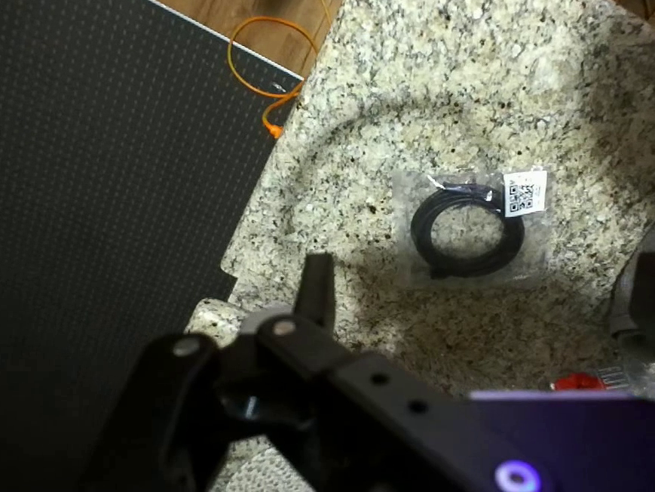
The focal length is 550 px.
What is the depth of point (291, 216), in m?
0.68
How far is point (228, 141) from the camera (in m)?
1.56
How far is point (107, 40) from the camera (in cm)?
145.9
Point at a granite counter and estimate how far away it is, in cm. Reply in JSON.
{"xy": [456, 47], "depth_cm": 57.1}
